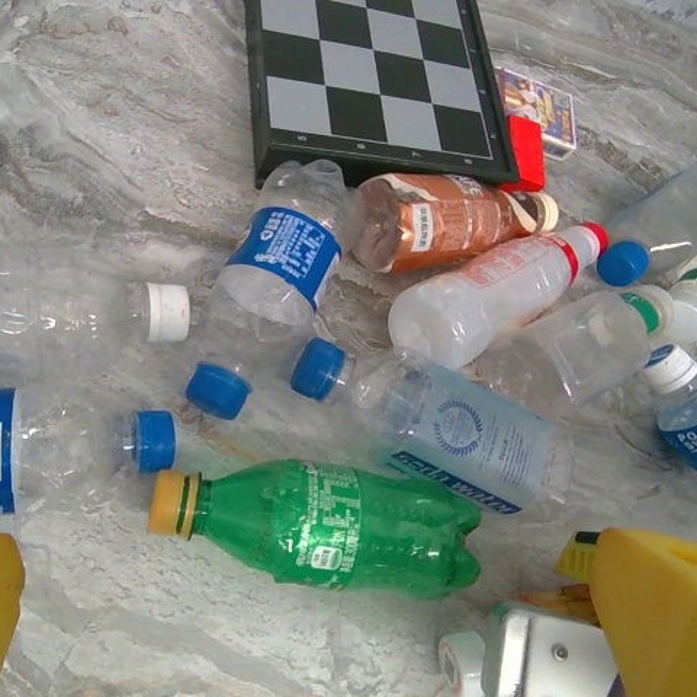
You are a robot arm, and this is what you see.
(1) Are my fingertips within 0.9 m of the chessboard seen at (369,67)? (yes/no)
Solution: yes
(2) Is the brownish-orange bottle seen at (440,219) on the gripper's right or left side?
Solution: right
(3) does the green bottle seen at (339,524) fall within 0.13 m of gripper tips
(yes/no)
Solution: no
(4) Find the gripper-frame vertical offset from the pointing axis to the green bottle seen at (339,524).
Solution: down: 0.111 m
